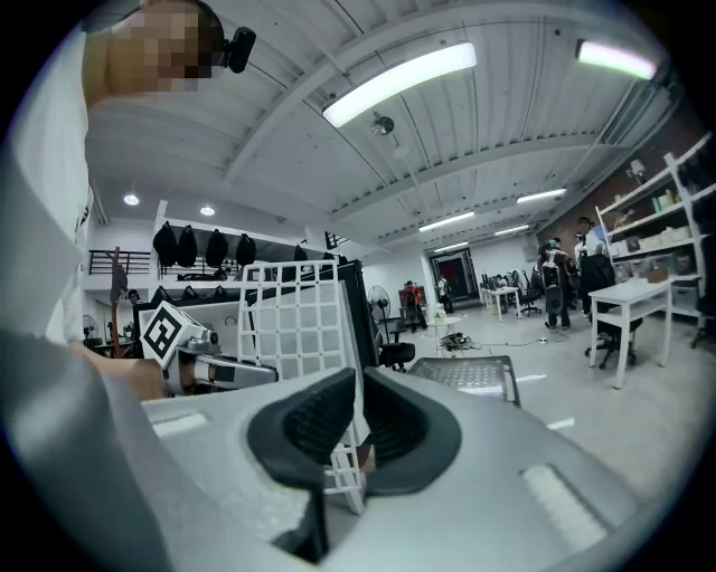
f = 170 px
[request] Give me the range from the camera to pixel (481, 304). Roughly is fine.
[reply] approx. 437 cm
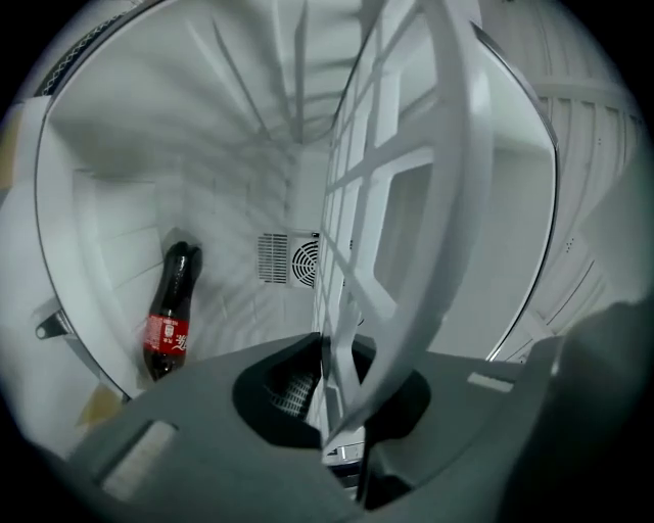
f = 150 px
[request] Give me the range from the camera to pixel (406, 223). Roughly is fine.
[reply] approx. 23 cm
